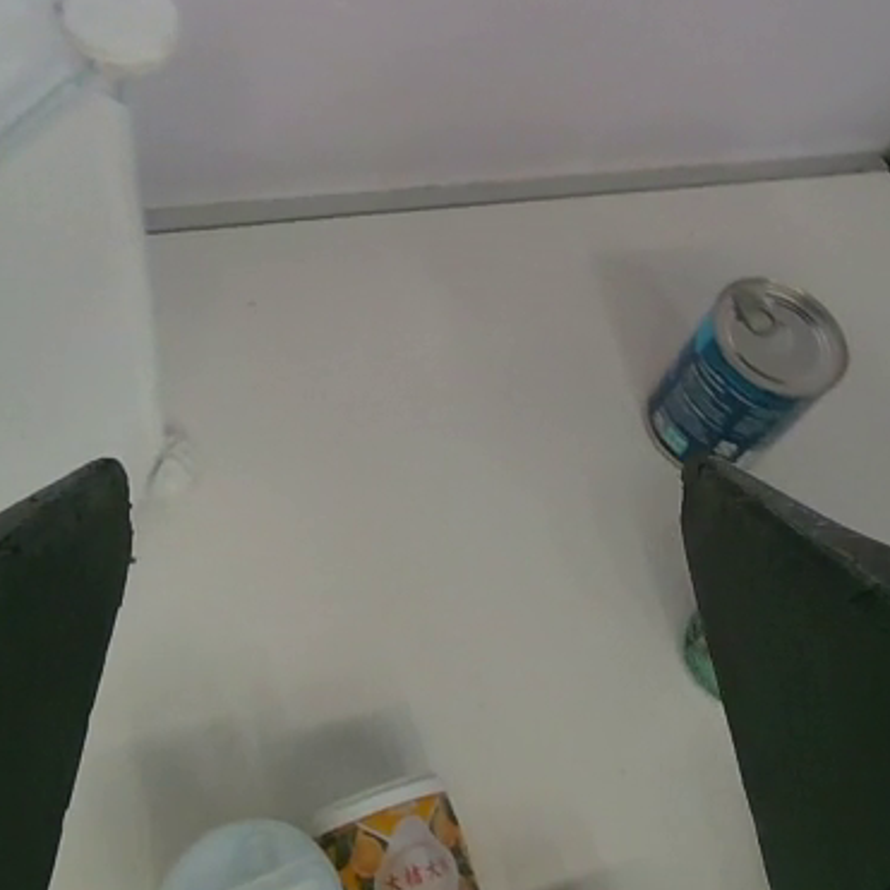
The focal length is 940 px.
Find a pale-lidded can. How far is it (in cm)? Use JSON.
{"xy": [397, 850], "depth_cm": 40.6}
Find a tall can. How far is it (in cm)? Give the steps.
Pixel: (764, 353)
Opposite edges: (665, 451), (816, 300)
Apparent size = √((816 - 665)² + (451 - 300)²) = 214 px
Actual size ≈ 13.3 cm
Depth = focal length × actual size / apparent size = 940 × 13.3 / 214 = 58.4 cm
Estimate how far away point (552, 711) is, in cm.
51.7
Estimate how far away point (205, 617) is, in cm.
51.1
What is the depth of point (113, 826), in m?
0.448
